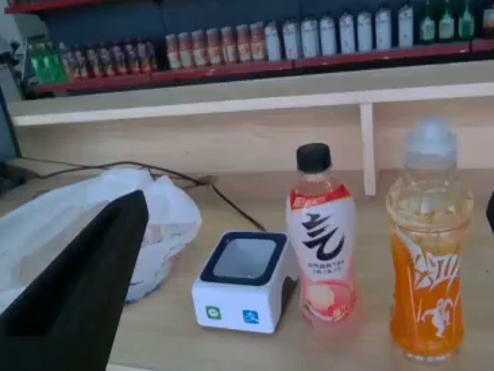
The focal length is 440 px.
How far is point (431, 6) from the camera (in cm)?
196.3
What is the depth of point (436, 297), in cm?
36.1
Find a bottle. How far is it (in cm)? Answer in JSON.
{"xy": [429, 198], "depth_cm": 32.8}
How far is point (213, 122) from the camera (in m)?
0.855
